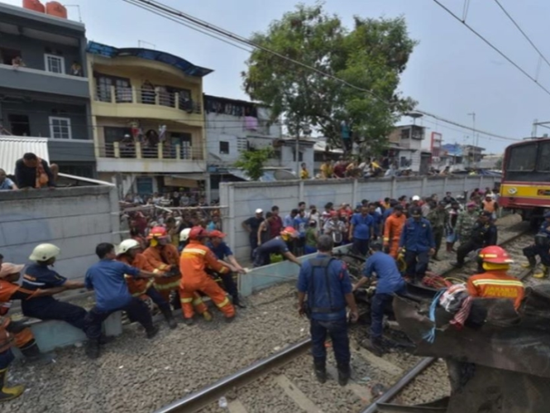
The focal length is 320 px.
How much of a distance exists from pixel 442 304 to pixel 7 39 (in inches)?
790

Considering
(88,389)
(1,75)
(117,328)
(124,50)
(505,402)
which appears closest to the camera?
(505,402)

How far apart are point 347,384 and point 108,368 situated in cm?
305

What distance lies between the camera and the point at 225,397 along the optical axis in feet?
12.2

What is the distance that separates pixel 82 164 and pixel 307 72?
12840mm

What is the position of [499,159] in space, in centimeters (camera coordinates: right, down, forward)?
(4036, -851, 5972)

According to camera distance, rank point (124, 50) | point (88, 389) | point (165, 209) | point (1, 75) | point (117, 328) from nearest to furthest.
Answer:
point (88, 389) → point (117, 328) → point (165, 209) → point (1, 75) → point (124, 50)

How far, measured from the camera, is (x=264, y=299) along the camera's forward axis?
6442 millimetres

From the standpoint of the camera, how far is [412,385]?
393 cm

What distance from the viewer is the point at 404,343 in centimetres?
480

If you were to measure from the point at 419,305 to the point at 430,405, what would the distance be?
164 cm

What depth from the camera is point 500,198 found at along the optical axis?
39.3 feet

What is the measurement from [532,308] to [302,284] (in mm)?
2254

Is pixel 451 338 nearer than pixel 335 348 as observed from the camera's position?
Yes

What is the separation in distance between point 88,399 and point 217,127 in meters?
19.6

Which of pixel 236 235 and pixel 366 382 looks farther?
pixel 236 235

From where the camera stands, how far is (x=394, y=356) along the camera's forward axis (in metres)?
4.57

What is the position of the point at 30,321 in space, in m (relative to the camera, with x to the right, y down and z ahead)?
(-3.29, 1.54, 4.28)

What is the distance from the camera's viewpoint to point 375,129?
54.1ft

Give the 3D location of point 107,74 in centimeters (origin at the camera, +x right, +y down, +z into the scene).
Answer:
(-916, -717, 1747)

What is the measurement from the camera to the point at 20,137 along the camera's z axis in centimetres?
1201

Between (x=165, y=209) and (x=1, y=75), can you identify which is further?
(x=1, y=75)

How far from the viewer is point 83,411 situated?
344cm
